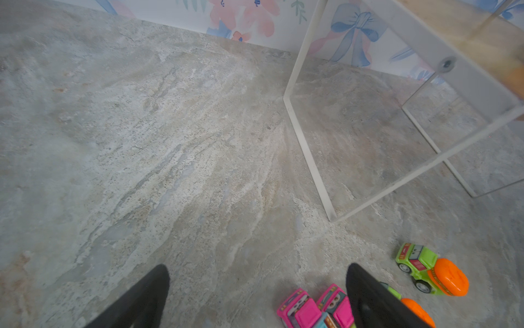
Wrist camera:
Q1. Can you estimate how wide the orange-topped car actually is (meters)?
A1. It's about 0.040 meters across.

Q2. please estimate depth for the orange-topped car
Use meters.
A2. The depth is 0.182 meters.

